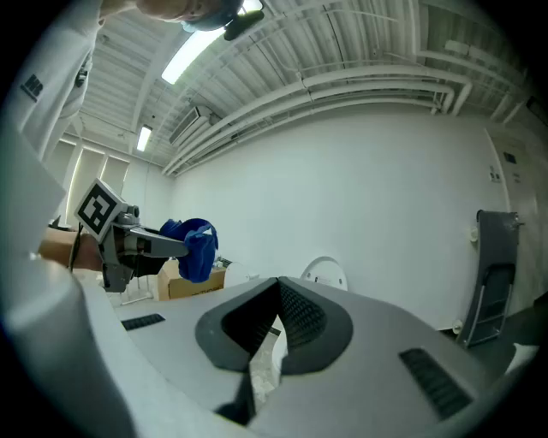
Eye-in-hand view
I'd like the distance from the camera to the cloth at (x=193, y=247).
18.7 cm
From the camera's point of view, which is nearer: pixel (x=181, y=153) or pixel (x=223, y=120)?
pixel (x=223, y=120)
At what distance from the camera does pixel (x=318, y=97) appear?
106.5 cm
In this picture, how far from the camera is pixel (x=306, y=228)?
123.6 cm
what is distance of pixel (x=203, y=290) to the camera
118.1 cm
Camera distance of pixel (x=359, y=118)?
110.1 cm
